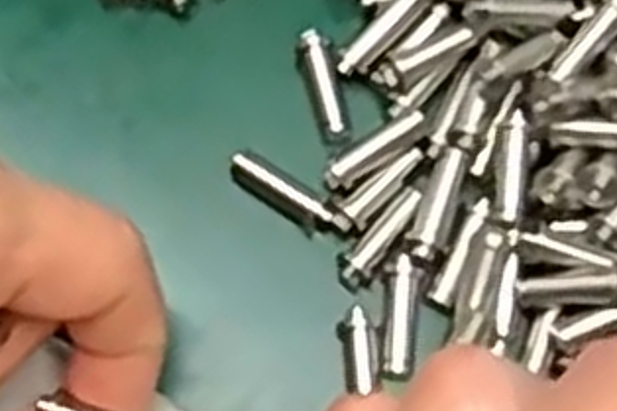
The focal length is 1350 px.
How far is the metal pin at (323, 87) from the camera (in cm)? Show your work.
Opposite edges: (308, 29), (341, 144)
Physical span ≈ 2.2 cm
Span in pixels = √((341 − 308)² + (144 − 29)²) = 120 px
Depth = focal length × physical span ÷ span in pixels = 1350 × 2.2 ÷ 120 = 24.8 cm
